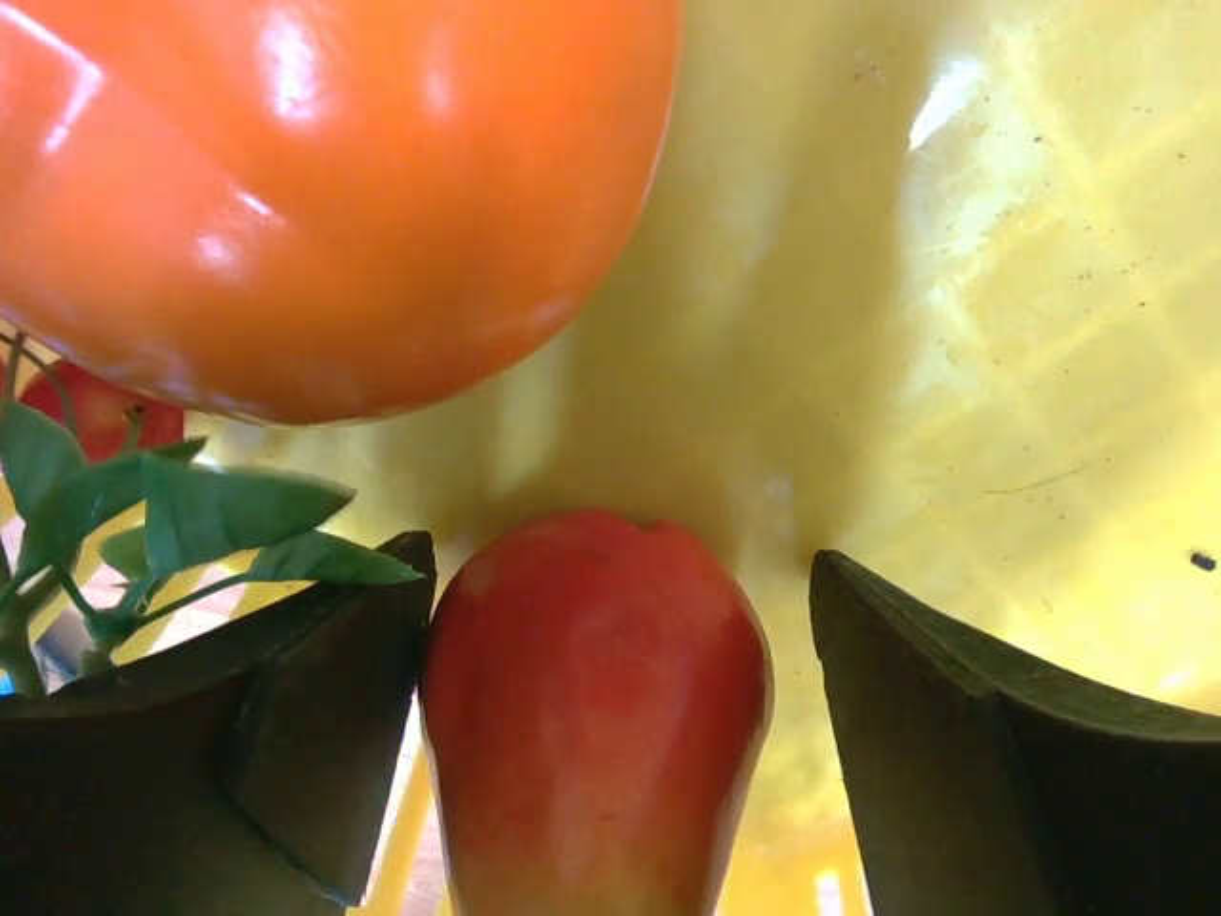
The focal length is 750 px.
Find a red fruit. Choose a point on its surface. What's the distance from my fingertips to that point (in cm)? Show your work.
Where the fingertips would meet: at (618, 557), depth ≈ 14.9 cm
Red fruit: at (596, 687), depth ≈ 10.7 cm
Ahead = object depth − fingertip depth = 10.7 − 14.9 = -4.2 cm
Right of the fingertips ≈ -0.3 cm
Down from the fingertips ≈ 1.4 cm
Straight-line distance = √(ahead² + right² + down²) = √((-4.2)² + (-0.3)² + 1.4²) = 4.4 cm
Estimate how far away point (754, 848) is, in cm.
21.0
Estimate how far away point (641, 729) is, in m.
0.106
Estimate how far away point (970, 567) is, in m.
0.149
